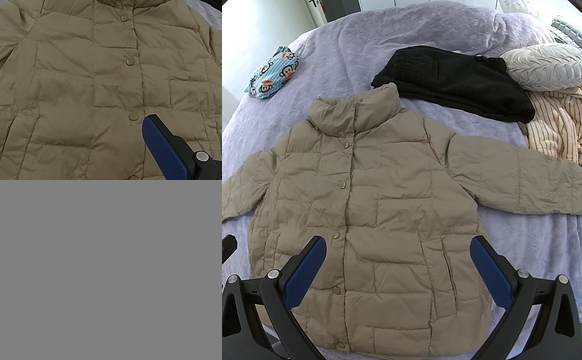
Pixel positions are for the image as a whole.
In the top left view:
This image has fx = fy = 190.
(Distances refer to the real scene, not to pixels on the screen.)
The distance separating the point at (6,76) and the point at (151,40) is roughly 10.6 inches.
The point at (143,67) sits 13.0 inches from the camera.
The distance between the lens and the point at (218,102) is 13.9 inches.
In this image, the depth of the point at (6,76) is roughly 10.7 inches.
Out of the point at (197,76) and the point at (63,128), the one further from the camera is the point at (197,76).
